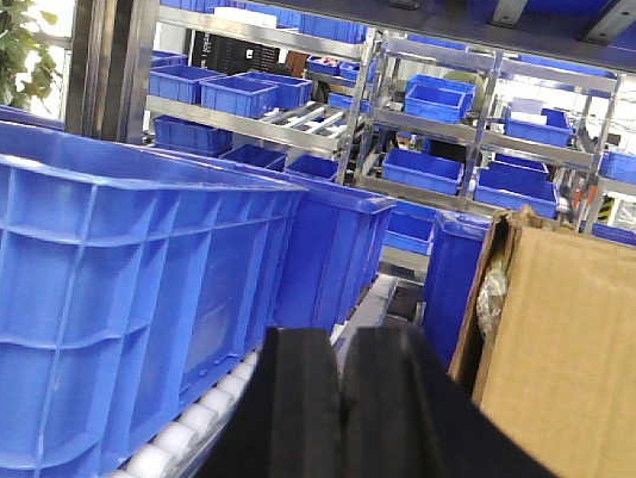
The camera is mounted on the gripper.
What's the camera depth reading for pixel (x=542, y=411)? Roughly is fine.
Approximately 32 centimeters.
how far away is pixel (x=603, y=434) from the camera in this shot
Roughly is fine.
Approximately 31 centimeters.
Estimate how far from the lens pixel (x=135, y=26) is. Roughly is fine.
Approximately 90 centimeters.
From this vantage point, how far off is pixel (x=53, y=286)? Roughly is fine.
Approximately 26 centimeters.
